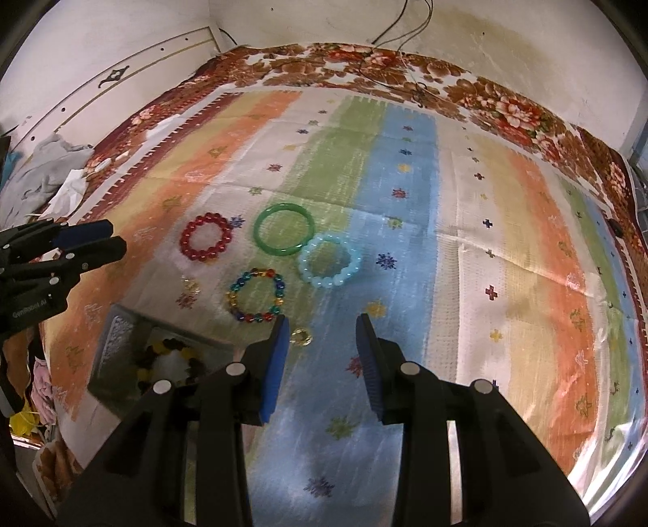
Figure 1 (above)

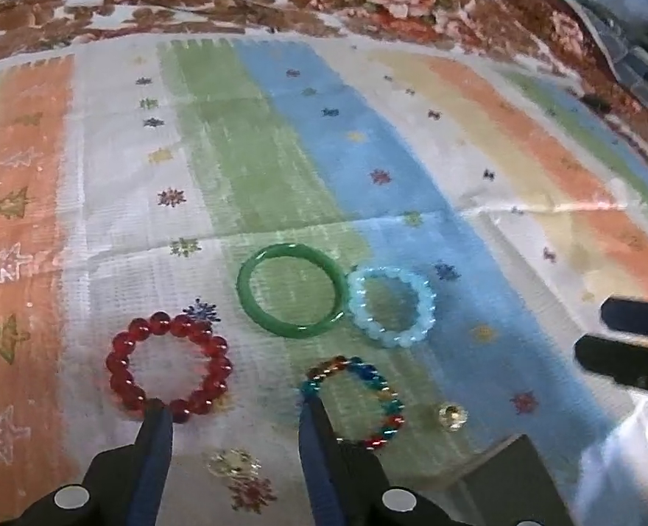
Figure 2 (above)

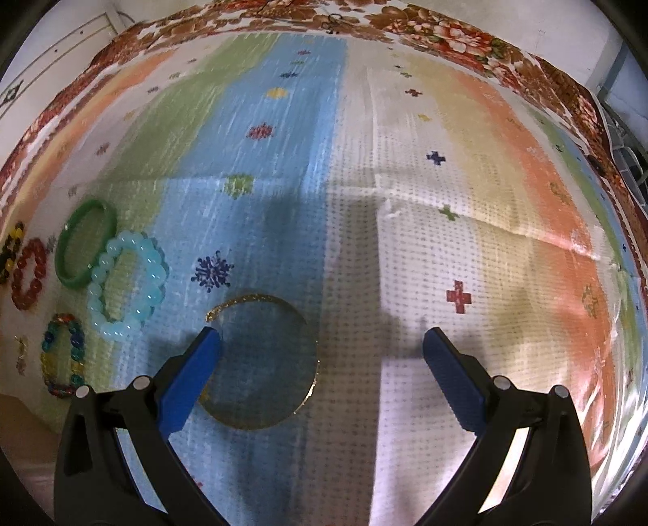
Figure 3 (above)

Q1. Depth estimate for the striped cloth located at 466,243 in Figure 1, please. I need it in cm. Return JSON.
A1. {"result_cm": 28.8}

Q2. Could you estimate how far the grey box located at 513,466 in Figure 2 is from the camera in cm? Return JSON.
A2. {"result_cm": 17.2}

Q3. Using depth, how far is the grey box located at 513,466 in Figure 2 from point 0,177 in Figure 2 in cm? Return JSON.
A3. {"result_cm": 43.8}

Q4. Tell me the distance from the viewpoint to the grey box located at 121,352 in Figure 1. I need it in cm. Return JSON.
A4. {"result_cm": 17.0}

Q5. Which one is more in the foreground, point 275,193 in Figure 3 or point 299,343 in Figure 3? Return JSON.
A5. {"result": "point 299,343 in Figure 3"}

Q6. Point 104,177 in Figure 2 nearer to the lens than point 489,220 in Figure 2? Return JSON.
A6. {"result": true}

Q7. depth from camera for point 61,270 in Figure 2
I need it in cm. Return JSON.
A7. {"result_cm": 27.4}

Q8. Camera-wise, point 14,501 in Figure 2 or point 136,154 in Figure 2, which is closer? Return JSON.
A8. {"result": "point 14,501 in Figure 2"}

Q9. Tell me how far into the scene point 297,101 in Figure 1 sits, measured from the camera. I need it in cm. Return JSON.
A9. {"result_cm": 51.8}

